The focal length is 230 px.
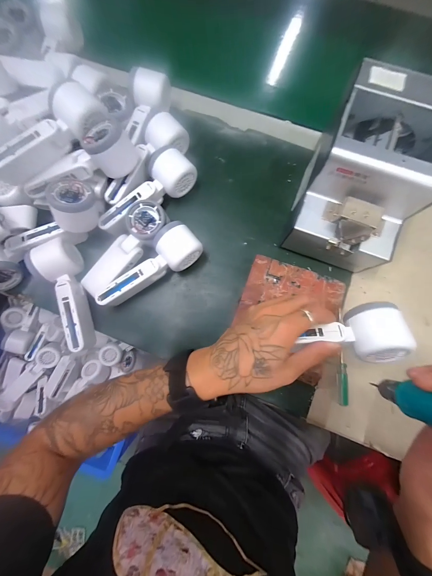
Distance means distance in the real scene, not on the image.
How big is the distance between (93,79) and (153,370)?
459 millimetres

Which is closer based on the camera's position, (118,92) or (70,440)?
(70,440)

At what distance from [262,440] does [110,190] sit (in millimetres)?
505

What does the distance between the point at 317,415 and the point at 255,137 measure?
44.8 cm

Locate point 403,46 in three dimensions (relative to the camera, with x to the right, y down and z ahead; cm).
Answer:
(47.4, -61.1, 59.4)

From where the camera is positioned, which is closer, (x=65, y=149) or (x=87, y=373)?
(x=65, y=149)

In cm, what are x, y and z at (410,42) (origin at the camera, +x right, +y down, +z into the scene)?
(48.4, -61.2, 58.5)

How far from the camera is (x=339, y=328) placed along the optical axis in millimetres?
261

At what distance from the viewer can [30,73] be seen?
345 mm

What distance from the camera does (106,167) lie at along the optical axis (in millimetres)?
337

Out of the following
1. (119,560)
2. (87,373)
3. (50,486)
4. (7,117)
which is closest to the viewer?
(119,560)

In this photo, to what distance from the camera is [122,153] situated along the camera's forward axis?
1.124 ft

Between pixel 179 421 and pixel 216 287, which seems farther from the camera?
pixel 179 421

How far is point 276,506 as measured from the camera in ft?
1.231

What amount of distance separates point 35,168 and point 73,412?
321 mm

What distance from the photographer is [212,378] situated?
0.246 m

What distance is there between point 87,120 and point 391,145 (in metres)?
0.371

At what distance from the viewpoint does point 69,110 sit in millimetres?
309

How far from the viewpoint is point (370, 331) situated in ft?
0.850

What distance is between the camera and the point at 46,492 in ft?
0.747

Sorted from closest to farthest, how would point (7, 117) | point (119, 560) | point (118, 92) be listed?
point (119, 560) < point (7, 117) < point (118, 92)

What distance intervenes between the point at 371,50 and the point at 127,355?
3.432 feet

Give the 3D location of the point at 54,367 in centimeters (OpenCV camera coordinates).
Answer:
(-42.4, 20.8, 61.4)
